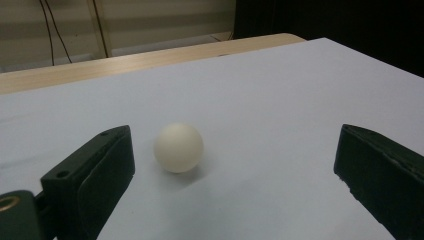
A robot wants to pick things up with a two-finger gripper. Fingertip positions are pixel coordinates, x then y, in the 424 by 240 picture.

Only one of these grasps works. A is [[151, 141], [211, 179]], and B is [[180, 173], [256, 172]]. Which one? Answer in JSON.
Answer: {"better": "A", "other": "finger_hits_object"}

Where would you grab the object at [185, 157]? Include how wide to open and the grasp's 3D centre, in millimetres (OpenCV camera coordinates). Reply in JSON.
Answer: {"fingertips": [[141, 160], [215, 157]], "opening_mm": 61, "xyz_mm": [-27, 32, 181]}

